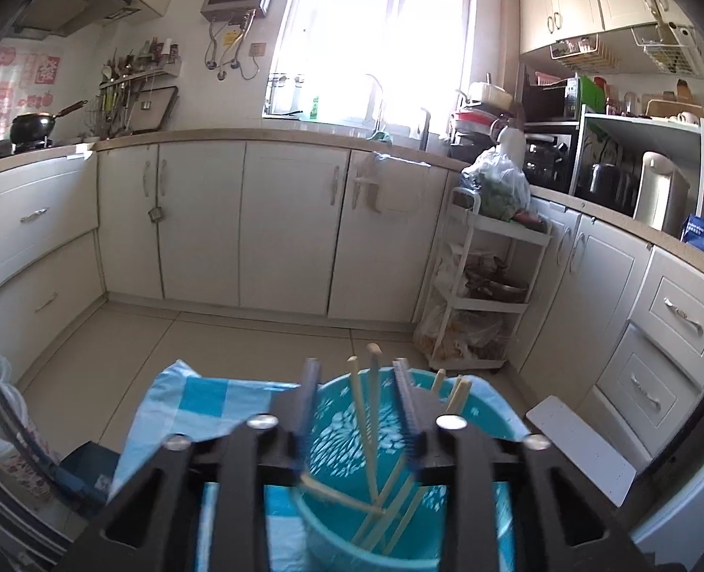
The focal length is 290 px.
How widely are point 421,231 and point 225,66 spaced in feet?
4.483

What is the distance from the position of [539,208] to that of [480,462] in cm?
118.0

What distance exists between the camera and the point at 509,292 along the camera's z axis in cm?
92.3

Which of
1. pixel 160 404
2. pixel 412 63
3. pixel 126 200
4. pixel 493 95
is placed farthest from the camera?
pixel 412 63

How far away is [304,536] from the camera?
0.599ft

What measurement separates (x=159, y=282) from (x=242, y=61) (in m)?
1.223

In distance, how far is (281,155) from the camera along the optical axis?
922 mm

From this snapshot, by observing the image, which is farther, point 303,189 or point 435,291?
point 435,291

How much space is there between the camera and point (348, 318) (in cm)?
122.1

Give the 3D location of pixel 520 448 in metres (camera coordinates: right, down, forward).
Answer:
(0.049, 0.046, 0.063)

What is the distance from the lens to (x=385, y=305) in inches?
47.55

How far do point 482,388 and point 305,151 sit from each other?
2.943 feet

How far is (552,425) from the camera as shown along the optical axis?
51.8 centimetres

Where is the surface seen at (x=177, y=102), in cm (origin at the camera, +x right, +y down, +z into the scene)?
(-96.9, -103.0, 115.4)

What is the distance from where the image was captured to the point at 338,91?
1330 millimetres

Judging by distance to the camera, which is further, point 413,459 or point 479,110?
point 479,110

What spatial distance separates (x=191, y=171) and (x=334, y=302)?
30.47 inches

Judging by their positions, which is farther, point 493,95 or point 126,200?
point 493,95

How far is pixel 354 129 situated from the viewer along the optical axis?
1.387 m

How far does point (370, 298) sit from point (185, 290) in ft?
2.608

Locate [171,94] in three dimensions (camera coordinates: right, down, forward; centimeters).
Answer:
(-99.1, -106.5, 110.3)

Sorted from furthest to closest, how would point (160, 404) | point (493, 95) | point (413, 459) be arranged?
point (493, 95) > point (160, 404) > point (413, 459)

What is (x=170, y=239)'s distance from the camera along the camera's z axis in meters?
0.994
